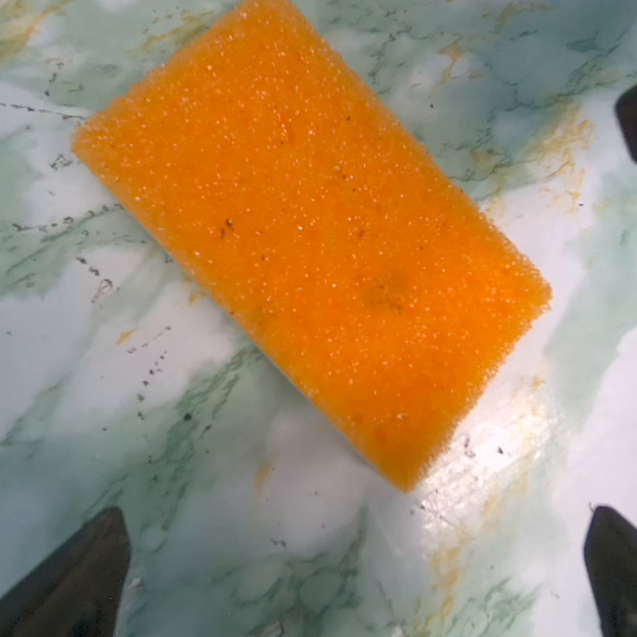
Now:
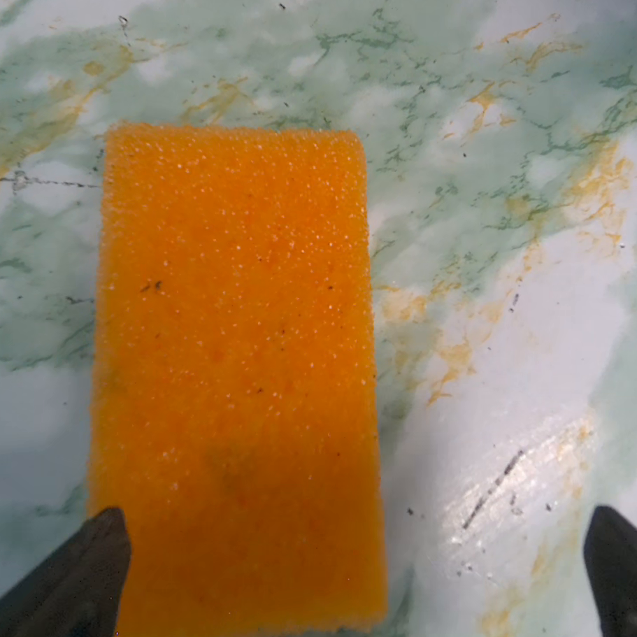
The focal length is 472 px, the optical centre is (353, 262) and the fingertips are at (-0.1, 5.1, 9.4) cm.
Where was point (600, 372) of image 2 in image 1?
[556, 323]
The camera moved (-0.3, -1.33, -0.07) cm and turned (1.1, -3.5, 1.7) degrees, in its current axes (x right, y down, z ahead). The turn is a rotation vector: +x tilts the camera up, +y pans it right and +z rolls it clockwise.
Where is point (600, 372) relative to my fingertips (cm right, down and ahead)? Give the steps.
Match in image 1: (556, 323)
Lens distortion: small, but non-square pixels can throw off triangulation
Depth by eye: about 15.2 cm
Right of the camera: about 7.9 cm
Down from the camera: about 3.3 cm
Offset = (right, down, depth) - fingertips = (7.9, 3.3, 15.2) - (-0.1, 5.1, 9.4) = (8.0, -1.8, 5.8) cm
Between the fingers? no
